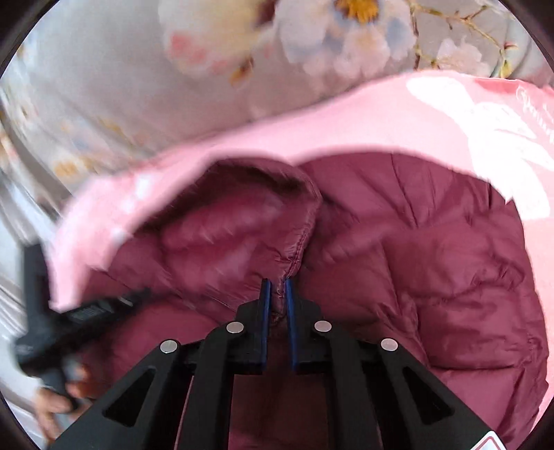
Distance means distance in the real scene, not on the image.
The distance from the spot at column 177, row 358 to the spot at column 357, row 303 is 0.09 m.
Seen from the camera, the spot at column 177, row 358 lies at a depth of 0.06 m.
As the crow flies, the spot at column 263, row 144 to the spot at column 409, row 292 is 0.25 m.
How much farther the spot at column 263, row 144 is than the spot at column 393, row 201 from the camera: 0.15 m.
